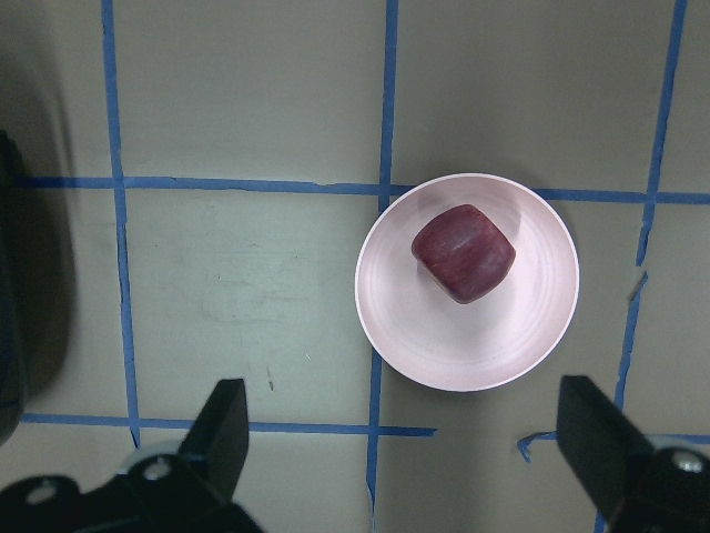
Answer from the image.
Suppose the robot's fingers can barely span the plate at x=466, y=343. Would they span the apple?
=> Yes
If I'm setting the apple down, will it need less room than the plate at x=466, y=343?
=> Yes
